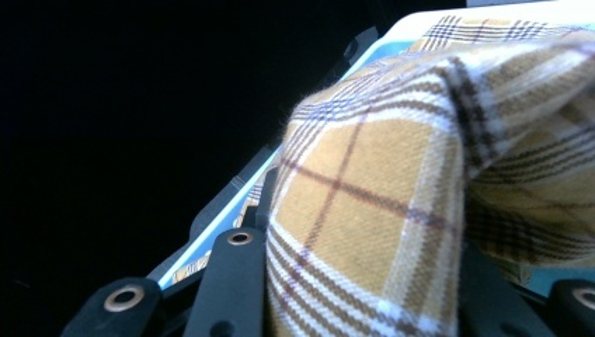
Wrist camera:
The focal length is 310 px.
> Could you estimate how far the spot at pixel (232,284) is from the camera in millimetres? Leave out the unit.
66
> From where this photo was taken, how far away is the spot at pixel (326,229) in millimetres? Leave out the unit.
60
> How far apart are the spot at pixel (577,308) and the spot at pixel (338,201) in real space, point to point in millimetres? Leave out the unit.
53
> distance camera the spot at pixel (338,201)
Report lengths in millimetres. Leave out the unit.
60
